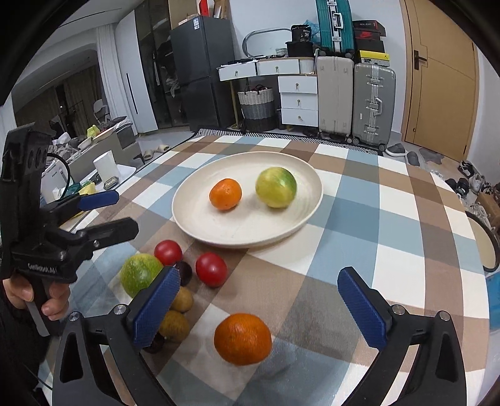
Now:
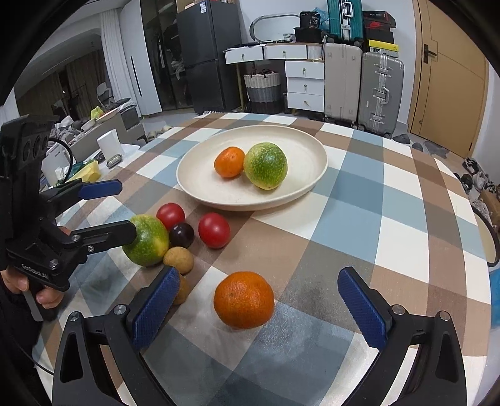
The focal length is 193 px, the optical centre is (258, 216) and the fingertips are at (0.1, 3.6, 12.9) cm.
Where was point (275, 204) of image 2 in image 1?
[271, 240]
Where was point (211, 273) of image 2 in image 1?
[211, 311]
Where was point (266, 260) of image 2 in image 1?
[263, 297]
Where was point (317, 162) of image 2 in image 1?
[313, 192]
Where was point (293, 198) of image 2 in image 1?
[289, 232]
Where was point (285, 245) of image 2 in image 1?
[281, 281]
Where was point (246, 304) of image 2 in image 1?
[244, 346]
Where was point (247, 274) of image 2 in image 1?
[244, 317]
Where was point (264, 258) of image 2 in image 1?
[261, 295]
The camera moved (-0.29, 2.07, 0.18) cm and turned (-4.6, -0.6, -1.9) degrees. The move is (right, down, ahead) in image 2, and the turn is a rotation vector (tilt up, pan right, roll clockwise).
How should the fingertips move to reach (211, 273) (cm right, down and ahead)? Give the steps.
In image 1: (211, 311)
Lens distortion: too large to triangulate
Depth by eye: about 15.8 cm
Right of the camera: about -4.1 cm
Down from the camera: about 4.9 cm
From the fingertips = (right, down, depth) - fingertips = (-4.1, 4.9, 15.8) - (0.1, 3.6, 12.9) = (-4.2, 1.3, 2.9) cm
Between the fingers? no
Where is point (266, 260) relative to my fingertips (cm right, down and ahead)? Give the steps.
In image 1: (263, 297)
Lens distortion: too large to triangulate
Depth by eye: about 16.2 cm
Right of the camera = (x - centre x) * depth / focal length = (266 - 258) * 16.2 / 193 = 0.7 cm
Down from the camera = (y - centre y) * depth / focal length = (260 - 216) * 16.2 / 193 = 3.7 cm
From the fingertips = (right, down, depth) - fingertips = (0.7, 3.7, 16.2) - (0.1, 3.6, 12.9) = (0.6, 0.1, 3.3) cm
Between the fingers? no
